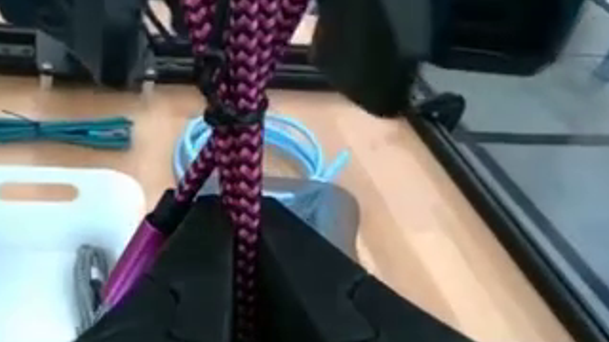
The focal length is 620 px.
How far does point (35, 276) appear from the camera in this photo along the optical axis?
42.0cm

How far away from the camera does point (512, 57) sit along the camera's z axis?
17.9 centimetres

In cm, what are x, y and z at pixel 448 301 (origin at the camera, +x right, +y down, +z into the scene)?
(11.4, 10.7, 55.8)

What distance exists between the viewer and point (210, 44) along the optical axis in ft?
0.289

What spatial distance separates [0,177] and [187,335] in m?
0.390

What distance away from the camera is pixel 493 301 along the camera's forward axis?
57.7 centimetres

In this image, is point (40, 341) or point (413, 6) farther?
point (40, 341)

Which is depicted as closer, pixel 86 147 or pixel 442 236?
pixel 86 147

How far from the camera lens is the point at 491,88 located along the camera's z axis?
9.589 feet

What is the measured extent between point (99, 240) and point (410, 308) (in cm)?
40.7

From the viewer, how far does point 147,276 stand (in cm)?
7.3

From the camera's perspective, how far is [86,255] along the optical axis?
17.08 inches

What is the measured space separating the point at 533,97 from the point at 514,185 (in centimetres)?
76.4

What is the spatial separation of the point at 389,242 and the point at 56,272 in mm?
297

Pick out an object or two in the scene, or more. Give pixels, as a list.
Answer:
- tie (223,118)

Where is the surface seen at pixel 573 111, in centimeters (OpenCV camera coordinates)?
(114.8, -27.2, 296.5)

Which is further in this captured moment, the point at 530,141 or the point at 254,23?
the point at 530,141

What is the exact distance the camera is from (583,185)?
8.231ft
